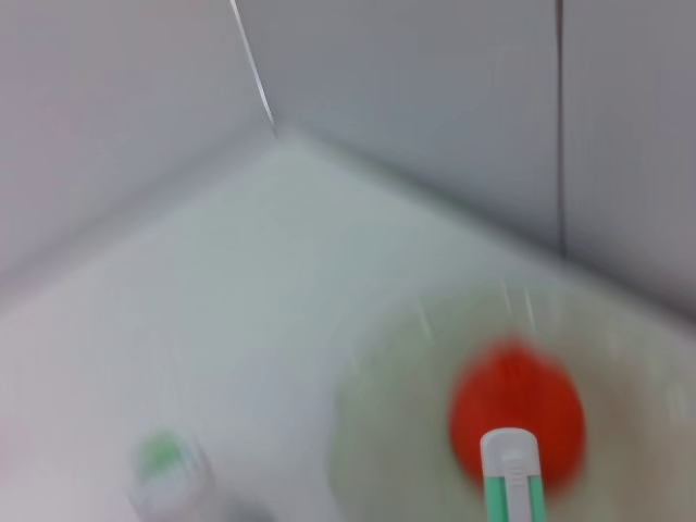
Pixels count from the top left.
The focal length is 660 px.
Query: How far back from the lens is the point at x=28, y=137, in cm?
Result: 63.3
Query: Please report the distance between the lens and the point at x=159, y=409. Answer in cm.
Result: 58.1
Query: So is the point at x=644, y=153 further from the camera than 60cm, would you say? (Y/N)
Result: N.
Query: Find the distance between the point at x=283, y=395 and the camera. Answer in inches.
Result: 22.1
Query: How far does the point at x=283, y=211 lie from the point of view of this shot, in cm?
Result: 80.2
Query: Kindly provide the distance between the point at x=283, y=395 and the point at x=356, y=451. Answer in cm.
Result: 9.5
